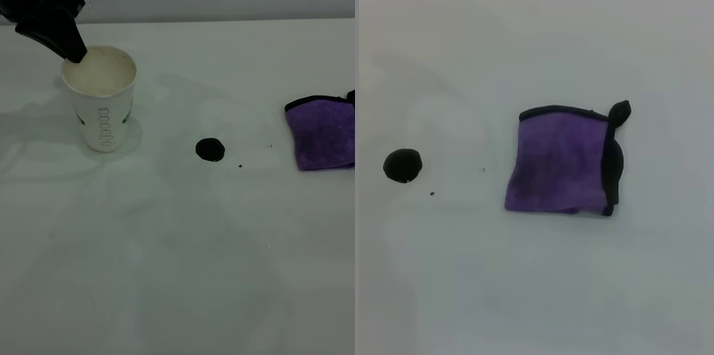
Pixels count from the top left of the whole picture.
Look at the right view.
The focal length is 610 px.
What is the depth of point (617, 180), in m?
0.578
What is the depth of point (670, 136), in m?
0.612
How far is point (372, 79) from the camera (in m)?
0.675
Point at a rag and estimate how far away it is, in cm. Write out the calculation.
Location: (560, 176)
Endpoints: (517, 153), (623, 158)
Apparent size = √((623 - 517)² + (158 - 153)²) = 106 px
Actual size ≈ 10.3 cm
Distance = focal length · actual size / apparent size = 610 · 10.3 / 106 = 59.3 cm
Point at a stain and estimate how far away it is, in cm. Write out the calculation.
Location: (402, 165)
Endpoints: (383, 165), (423, 165)
Apparent size = 423 - 383 = 40 px
Actual size ≈ 3.9 cm
Distance = focal length · actual size / apparent size = 610 · 3.9 / 40 = 59.5 cm
